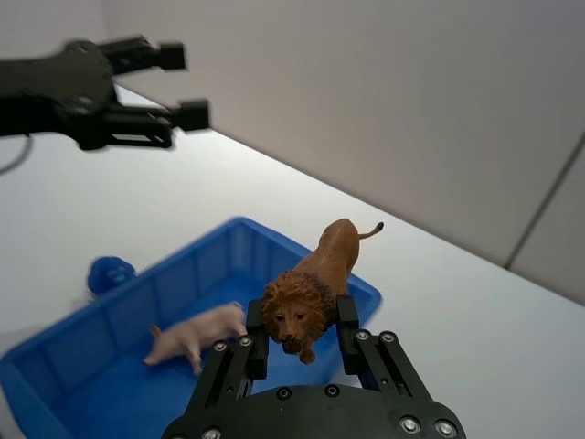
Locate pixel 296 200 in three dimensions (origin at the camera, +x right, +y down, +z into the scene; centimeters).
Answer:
(0.9, -3.0, 56.1)

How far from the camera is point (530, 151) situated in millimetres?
410

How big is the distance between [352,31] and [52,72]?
1.317ft

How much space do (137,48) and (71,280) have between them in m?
0.272

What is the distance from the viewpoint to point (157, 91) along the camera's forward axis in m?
0.844

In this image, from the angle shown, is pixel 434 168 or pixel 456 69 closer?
pixel 456 69

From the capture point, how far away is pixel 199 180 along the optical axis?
1.909 feet

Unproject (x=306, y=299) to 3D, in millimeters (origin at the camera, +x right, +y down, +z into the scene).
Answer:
(7, 35, 160)

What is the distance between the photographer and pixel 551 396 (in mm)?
332

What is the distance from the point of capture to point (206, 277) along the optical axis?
37.9 cm

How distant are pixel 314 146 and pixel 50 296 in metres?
0.428

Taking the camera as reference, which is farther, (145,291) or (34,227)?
(34,227)

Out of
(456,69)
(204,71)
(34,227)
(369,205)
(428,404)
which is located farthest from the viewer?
(204,71)

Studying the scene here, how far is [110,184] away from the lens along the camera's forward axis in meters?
0.548

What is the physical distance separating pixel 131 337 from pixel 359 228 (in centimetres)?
32.5

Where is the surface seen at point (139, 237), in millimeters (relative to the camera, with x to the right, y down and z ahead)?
(-195, 22, 463)

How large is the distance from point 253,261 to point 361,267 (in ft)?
0.460

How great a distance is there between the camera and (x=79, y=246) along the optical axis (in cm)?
43.8

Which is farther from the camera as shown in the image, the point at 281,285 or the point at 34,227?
the point at 34,227

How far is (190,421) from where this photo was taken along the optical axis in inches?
4.09

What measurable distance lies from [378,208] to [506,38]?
0.274m

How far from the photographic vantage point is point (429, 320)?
39.3cm

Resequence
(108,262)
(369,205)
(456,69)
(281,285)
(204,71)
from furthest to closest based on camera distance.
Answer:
(204,71)
(369,205)
(456,69)
(108,262)
(281,285)
